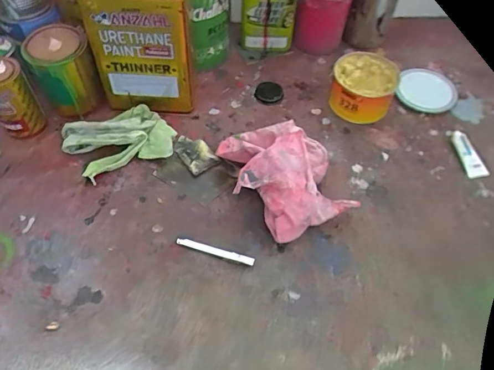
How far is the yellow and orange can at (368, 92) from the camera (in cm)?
82.6
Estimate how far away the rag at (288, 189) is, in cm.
68.8
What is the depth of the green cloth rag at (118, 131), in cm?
72.7
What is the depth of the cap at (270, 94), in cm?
84.5
